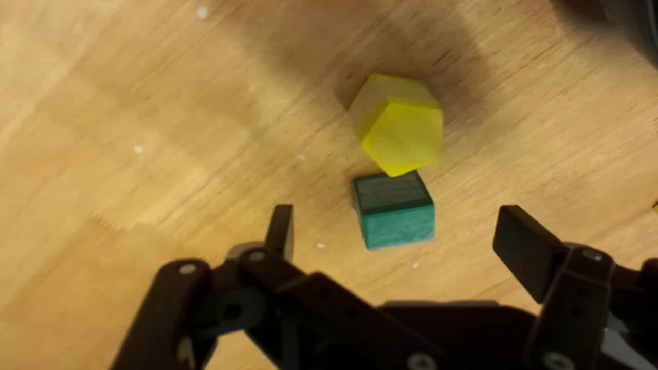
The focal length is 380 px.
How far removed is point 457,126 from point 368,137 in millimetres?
75

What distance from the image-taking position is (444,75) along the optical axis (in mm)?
197

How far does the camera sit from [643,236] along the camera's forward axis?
287mm

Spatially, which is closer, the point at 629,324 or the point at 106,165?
the point at 629,324

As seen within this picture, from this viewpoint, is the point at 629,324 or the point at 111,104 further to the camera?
the point at 111,104

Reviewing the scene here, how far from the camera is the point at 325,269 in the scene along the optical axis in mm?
277

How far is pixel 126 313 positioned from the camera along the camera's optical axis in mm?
288

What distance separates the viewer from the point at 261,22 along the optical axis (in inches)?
6.85

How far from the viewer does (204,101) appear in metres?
0.194

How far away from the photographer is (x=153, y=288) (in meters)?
0.098

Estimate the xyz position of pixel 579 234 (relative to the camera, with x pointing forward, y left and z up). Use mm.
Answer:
(280, -184, -35)

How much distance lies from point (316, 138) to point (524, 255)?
0.395 ft

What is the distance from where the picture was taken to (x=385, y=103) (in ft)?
0.534

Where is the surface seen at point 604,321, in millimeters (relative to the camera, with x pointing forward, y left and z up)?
(82, -60, -29)

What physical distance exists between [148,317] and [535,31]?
0.206 meters

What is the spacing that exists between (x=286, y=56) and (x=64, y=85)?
109 mm

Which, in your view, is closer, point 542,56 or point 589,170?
point 542,56

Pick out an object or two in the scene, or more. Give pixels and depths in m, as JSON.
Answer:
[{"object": "green block", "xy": [399, 226], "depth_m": 0.207}, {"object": "yellow five-sided block", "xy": [403, 136], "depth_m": 0.170}]
